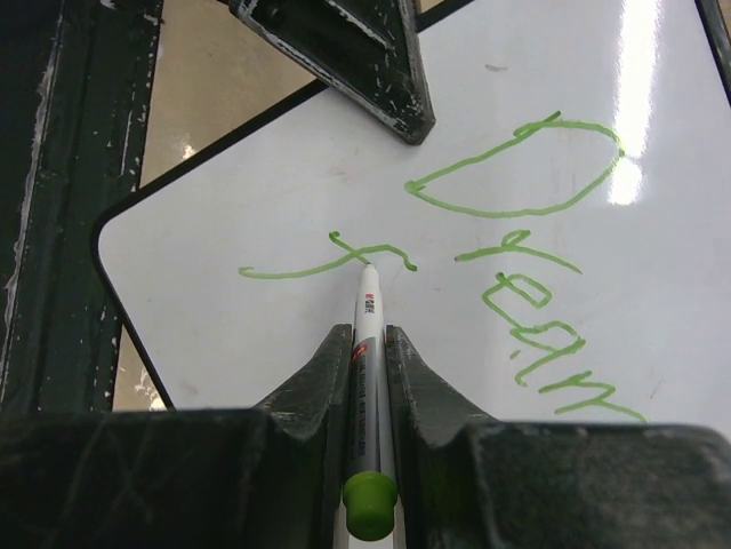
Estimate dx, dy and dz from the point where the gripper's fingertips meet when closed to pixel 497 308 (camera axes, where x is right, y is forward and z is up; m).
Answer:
(0.050, 0.029, 0.007)

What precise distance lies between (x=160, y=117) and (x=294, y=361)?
0.221 m

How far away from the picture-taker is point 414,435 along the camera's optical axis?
64mm

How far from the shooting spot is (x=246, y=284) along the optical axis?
21.7cm

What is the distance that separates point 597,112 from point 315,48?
0.338 feet

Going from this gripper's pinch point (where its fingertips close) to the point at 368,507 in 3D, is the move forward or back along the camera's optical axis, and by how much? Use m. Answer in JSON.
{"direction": "back", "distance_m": 0.072}

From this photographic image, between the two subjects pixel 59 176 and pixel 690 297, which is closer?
pixel 690 297

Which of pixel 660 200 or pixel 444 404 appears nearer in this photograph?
pixel 444 404

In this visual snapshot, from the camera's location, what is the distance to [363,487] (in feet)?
0.262

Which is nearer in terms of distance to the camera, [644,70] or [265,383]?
[644,70]

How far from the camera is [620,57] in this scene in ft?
0.500

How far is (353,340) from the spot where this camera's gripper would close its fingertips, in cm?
1.8

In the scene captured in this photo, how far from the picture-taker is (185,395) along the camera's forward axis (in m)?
0.246

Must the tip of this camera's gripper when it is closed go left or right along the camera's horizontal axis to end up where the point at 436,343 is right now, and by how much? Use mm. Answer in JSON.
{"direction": "right", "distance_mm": 28}

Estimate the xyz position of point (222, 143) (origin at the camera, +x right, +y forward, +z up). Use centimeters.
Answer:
(-6.9, 20.4, 6.3)

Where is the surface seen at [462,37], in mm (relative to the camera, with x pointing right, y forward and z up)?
(32, 162, 89)

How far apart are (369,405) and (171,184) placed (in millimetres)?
173

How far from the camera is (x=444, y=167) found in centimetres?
17.4

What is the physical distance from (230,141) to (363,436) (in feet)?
0.521

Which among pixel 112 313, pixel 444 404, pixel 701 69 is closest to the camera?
pixel 444 404

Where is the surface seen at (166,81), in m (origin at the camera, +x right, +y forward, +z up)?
(-0.152, 0.325, 0.146)

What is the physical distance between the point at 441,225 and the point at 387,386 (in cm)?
8.5

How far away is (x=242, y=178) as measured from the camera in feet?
0.673

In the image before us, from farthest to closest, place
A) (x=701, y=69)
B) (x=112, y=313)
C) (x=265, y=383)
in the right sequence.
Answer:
(x=112, y=313)
(x=265, y=383)
(x=701, y=69)

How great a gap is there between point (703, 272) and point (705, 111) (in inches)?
2.17

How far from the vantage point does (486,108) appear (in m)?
0.166

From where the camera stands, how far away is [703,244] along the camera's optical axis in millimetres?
157
